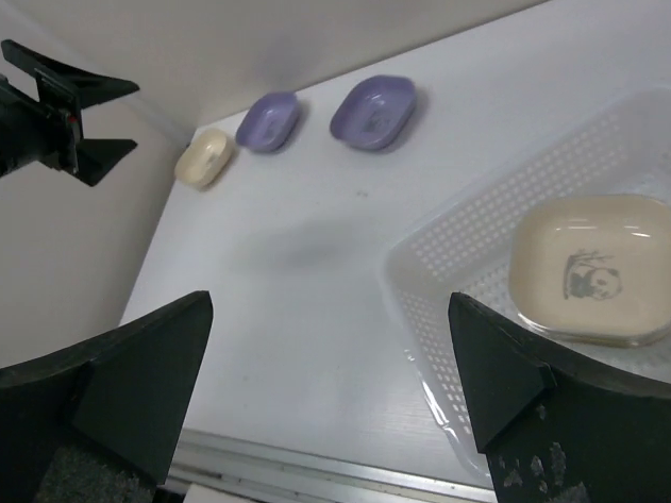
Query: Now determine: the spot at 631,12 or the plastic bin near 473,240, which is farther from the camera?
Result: That would be the spot at 631,12.
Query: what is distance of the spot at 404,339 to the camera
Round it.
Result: About 41 cm from the camera.
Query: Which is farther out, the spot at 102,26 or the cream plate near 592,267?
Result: That would be the spot at 102,26.
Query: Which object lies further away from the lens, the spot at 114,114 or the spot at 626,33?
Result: Probably the spot at 114,114.
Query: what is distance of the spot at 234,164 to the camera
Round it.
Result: Somewhere near 91 cm.
